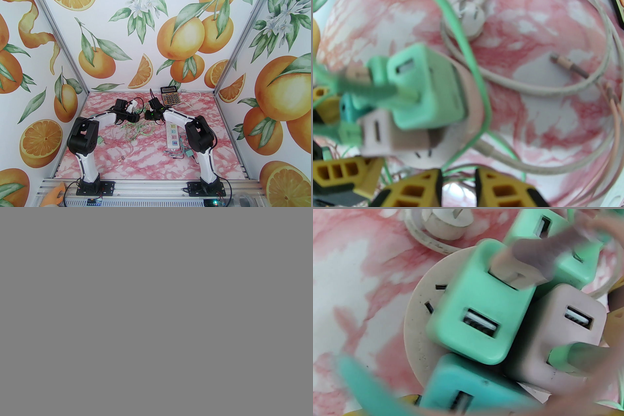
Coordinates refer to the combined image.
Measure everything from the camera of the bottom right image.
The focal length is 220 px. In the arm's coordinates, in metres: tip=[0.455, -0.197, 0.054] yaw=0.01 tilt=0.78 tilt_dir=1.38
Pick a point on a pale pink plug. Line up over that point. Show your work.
Pale pink plug: at (570, 331)
Spot straight below the gripper: (473, 398)
Offset right in the picture ≈ 0.028 m
Offset up in the picture ≈ 0.027 m
Picture right, in the arm's axes = (cos(yaw), sin(yaw)) = (cos(0.01), sin(0.01)) = (1.000, 0.010)
Picture up, in the arm's axes = (-sin(yaw), cos(yaw)) = (-0.010, 1.000)
Move = offset right × picture right + offset up × picture up = 0.028 × (1.000, 0.010) + 0.027 × (-0.010, 1.000) = (0.028, 0.027) m
New position = tip + move = (0.455, -0.197) + (0.028, 0.027) = (0.483, -0.170) m
Length of the move = √(0.028² + 0.027²) = 0.039 m
Lined up to begin with (within 0.02 m)? 0.039 ≥ 0.02, so no
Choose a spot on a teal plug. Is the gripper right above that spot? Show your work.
Teal plug: at (465, 387)
Spot straight below the gripper: (473, 398)
Offset right in the picture ≈ -0.009 m
Offset up in the picture ≈ 0.009 m
Picture right, in the arm's axes = (cos(yaw), sin(yaw)) = (cos(0.01), sin(0.01)) = (1.000, 0.010)
Picture up, in the arm's axes = (-sin(yaw), cos(yaw)) = (-0.010, 1.000)
Move = offset right × picture right + offset up × picture up = -0.009 × (1.000, 0.010) + 0.009 × (-0.010, 1.000) = (-0.009, 0.009) m
New position = tip + move = (0.455, -0.197) + (-0.009, 0.009) = (0.446, -0.188) m
Length of the move = √((-0.009)² + 0.009²) = 0.013 m
Lined up (within 0.02 m)? 0.013 < 0.02, so yes
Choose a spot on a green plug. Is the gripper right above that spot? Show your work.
Green plug: at (475, 311)
Spot straight below the gripper: (473, 398)
Offset right in the picture ≈ -0.006 m
Offset up in the picture ≈ 0.034 m
Picture right, in the arm's axes = (cos(yaw), sin(yaw)) = (cos(0.01), sin(0.01)) = (1.000, 0.010)
Picture up, in the arm's axes = (-sin(yaw), cos(yaw)) = (-0.010, 1.000)
Move = offset right × picture right + offset up × picture up = -0.006 × (1.000, 0.010) + 0.034 × (-0.010, 1.000) = (-0.006, 0.034) m
New position = tip + move = (0.455, -0.197) + (-0.006, 0.034) = (0.449, -0.163) m
Length of the move = √((-0.006)² + 0.034²) = 0.035 m
Lined up (within 0.02 m)? 0.035 ≥ 0.02, so no
